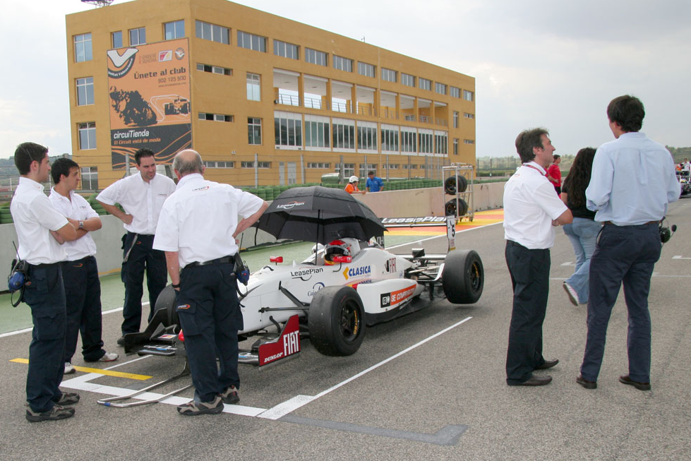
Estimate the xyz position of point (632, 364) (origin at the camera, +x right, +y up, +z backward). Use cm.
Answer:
(219, -103, -461)

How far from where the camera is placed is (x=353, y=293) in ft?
18.5

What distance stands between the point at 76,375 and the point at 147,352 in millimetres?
895

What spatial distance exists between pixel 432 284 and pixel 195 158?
391 cm

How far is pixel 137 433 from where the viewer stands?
13.4 ft

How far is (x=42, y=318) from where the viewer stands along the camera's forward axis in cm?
449

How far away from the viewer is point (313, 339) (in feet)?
17.4

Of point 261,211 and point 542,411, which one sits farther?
point 261,211

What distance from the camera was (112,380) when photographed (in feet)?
17.6

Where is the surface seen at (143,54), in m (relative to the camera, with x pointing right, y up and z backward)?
(-14.29, 12.44, -42.34)

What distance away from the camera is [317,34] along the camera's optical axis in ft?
173

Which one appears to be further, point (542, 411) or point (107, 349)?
point (107, 349)

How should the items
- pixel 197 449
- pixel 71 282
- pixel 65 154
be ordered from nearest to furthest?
1. pixel 197 449
2. pixel 71 282
3. pixel 65 154

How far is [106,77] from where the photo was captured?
46.3 meters

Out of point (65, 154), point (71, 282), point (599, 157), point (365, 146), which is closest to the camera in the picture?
point (599, 157)

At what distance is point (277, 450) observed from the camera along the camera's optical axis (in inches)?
148

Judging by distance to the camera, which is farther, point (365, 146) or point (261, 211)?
point (365, 146)

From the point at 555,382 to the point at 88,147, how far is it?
4883 centimetres

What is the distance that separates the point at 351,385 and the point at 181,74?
4023cm

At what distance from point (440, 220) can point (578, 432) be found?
4509 millimetres

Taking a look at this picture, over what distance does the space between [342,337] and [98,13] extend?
4871cm

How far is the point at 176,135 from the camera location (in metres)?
41.8

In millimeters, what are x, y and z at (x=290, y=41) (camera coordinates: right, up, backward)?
(-4579, 15726, -49795)
